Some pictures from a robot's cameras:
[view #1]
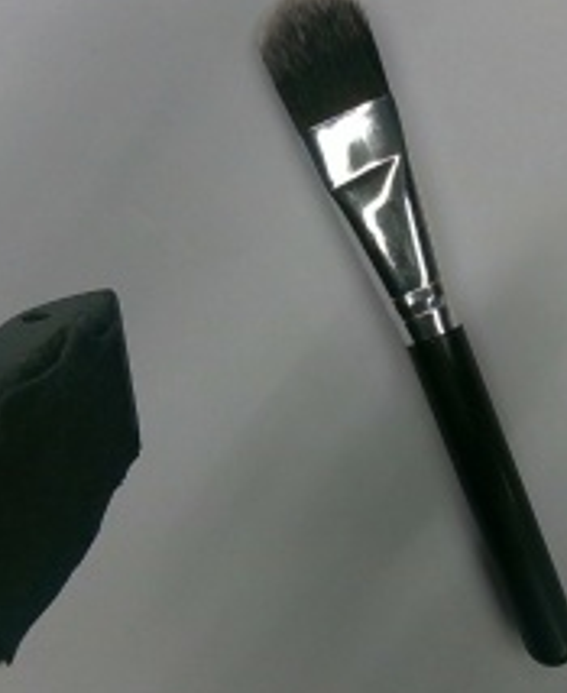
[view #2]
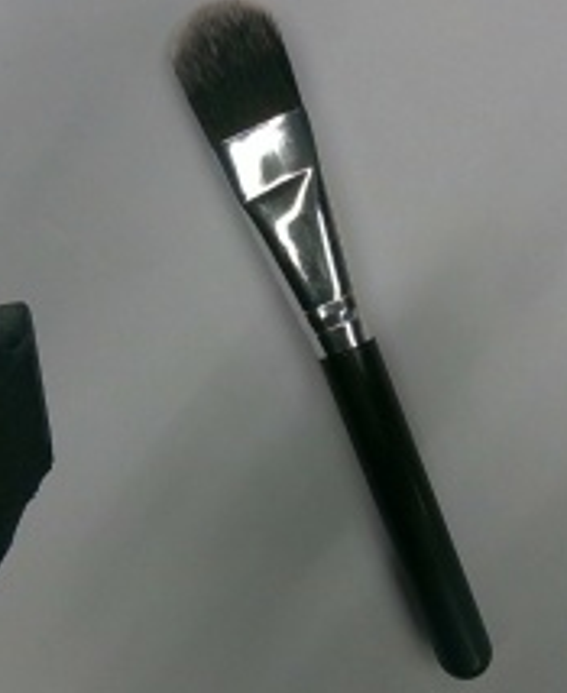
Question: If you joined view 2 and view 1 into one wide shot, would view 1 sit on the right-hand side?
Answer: No

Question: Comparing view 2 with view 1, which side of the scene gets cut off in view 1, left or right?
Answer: Right

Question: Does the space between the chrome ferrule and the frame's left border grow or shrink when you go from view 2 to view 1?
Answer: Grow

